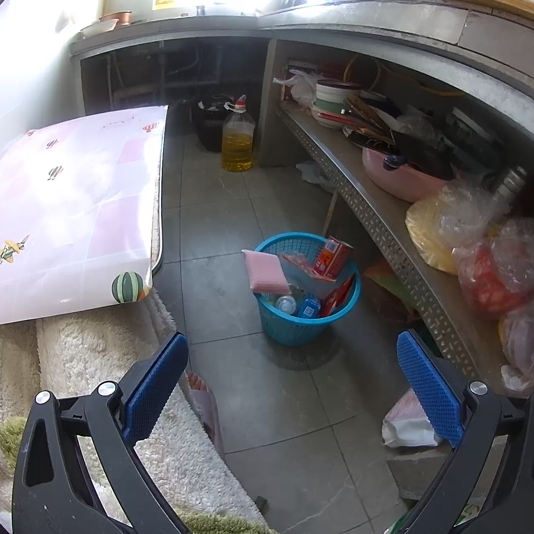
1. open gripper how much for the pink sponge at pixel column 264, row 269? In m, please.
0.075 m.
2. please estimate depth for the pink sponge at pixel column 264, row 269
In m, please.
0.538 m.
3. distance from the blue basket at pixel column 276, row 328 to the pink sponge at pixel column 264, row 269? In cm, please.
15.6 cm.
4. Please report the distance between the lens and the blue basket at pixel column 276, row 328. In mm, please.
601 mm.
